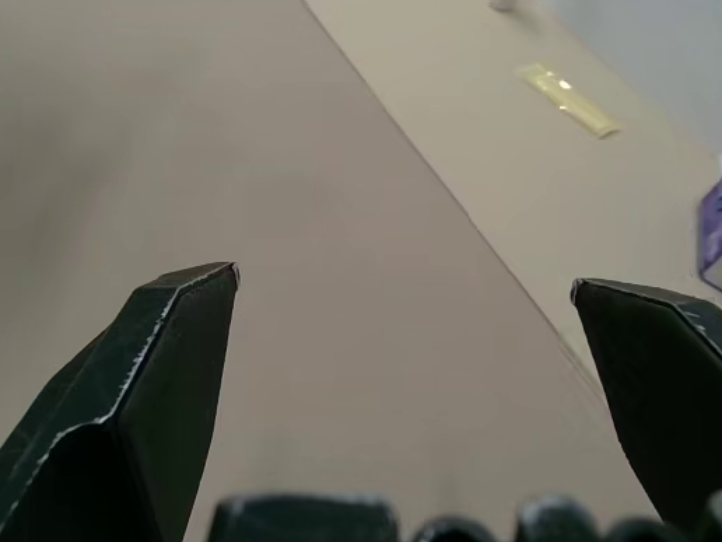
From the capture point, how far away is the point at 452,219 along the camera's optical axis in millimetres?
435

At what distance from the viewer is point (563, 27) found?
0.813 m

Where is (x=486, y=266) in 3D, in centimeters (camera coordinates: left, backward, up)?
(-9.3, -40.8, 0.3)

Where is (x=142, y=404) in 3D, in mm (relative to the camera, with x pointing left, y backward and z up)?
(24, -61, -15)

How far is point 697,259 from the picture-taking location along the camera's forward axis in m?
0.501

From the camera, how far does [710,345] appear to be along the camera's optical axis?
6.6 centimetres

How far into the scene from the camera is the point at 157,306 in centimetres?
7.2

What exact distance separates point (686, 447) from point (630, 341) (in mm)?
17

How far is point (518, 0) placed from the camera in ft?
2.711

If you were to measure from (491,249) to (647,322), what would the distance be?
353 millimetres

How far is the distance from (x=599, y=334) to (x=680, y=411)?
0.90 inches

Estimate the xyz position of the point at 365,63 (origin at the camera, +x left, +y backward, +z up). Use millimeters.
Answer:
(-5, -549, 209)

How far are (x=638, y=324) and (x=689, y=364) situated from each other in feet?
0.039

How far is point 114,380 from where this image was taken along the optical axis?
6.1 cm

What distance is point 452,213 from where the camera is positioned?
1.441 ft

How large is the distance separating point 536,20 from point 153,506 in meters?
0.912

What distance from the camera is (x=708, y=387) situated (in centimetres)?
6.6
